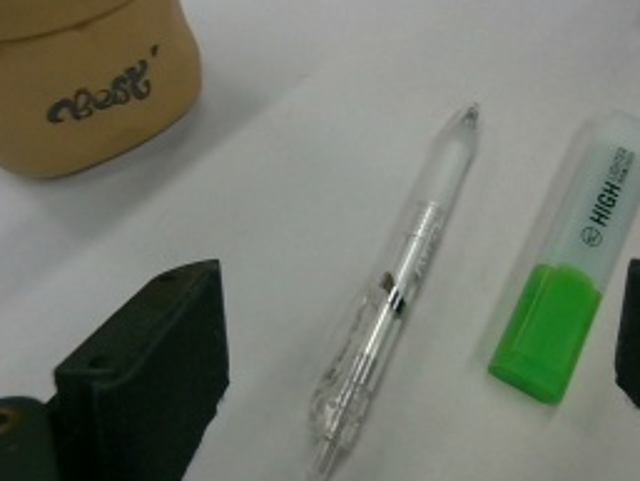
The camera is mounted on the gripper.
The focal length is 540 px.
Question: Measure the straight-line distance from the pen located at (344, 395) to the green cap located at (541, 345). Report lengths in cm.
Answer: 6.3 centimetres.

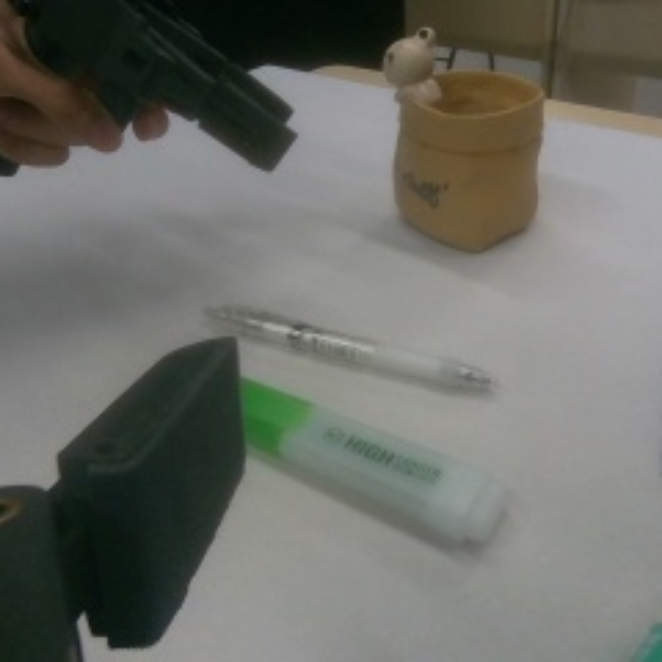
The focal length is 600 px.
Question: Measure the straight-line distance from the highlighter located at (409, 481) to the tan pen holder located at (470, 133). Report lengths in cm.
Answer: 17.3 centimetres.

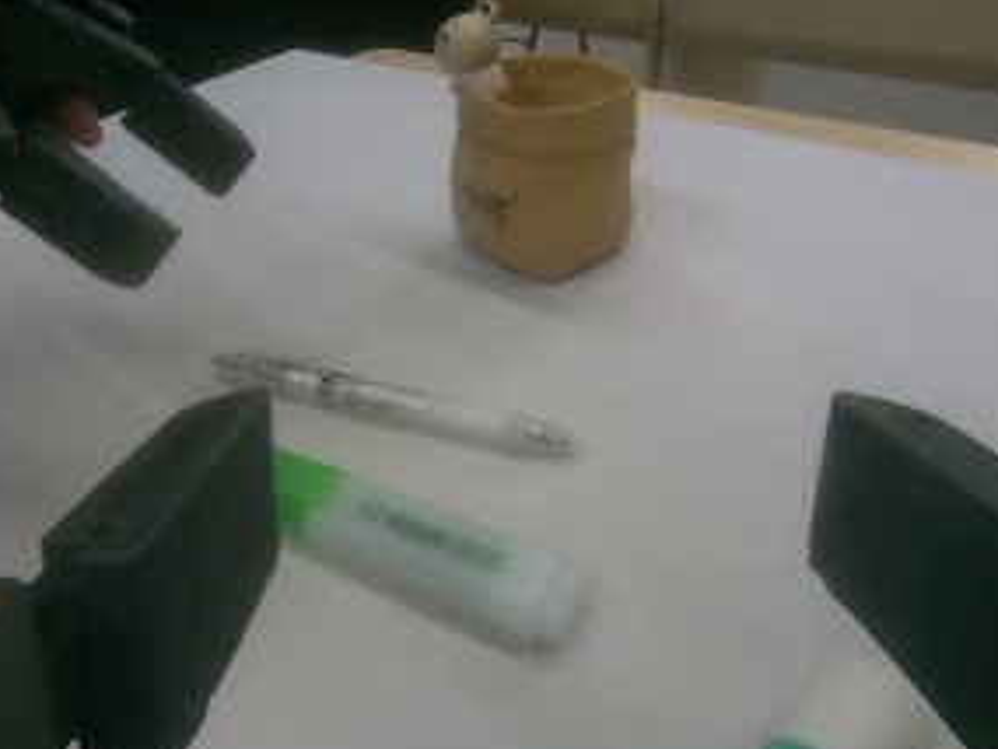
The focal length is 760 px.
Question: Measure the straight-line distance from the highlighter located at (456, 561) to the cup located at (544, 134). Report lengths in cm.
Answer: 17.2 centimetres.

